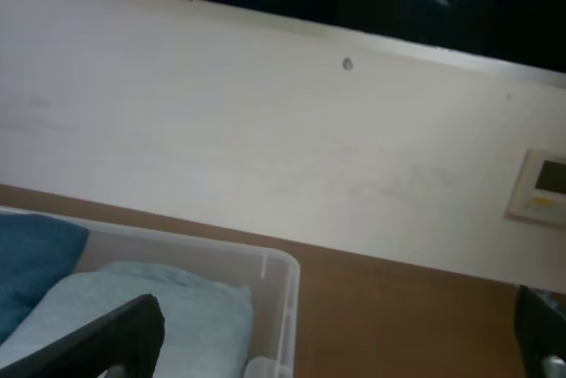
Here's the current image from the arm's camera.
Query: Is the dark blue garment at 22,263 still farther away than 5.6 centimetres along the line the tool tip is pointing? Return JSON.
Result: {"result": true}
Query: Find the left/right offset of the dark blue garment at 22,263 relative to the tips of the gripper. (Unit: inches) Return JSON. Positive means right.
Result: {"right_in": -8.6}
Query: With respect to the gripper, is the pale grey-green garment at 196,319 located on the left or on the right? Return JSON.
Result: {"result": "left"}
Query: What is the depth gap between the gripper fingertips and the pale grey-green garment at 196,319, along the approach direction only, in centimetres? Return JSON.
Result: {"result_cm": 11.2}
